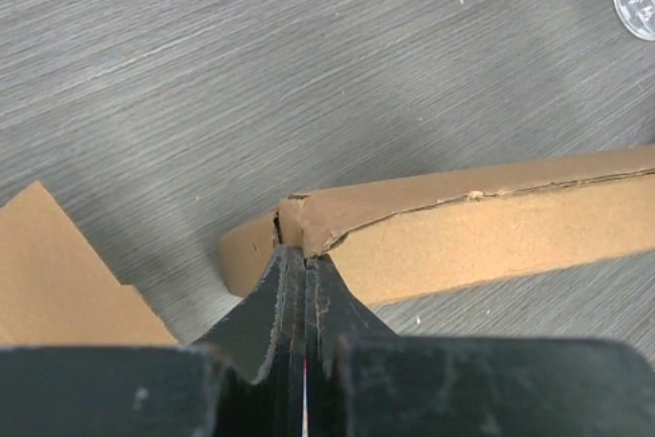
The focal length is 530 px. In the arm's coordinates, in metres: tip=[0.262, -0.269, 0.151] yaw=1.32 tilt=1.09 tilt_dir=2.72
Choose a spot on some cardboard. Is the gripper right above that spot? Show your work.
Cardboard: pixel (428, 234)
Going straight down, the gripper lands at: (228, 276)
Offset right in the picture ≈ 0.039 m
Offset up in the picture ≈ 0.009 m
Picture right, in the arm's axes = (cos(yaw), sin(yaw)) = (cos(1.32), sin(1.32)) = (0.248, 0.969)
Picture up, in the arm's axes = (-sin(yaw), cos(yaw)) = (-0.969, 0.248)
Move = offset right × picture right + offset up × picture up = 0.039 × (0.248, 0.969) + 0.009 × (-0.969, 0.248) = (0.001, 0.040) m
New position = tip + move = (0.262, -0.269) + (0.001, 0.040) = (0.263, -0.229) m
Distance to move = √(0.001² + 0.040²) = 0.040 m
Lined up (within 0.02 m)? 0.040 ≥ 0.02, so no
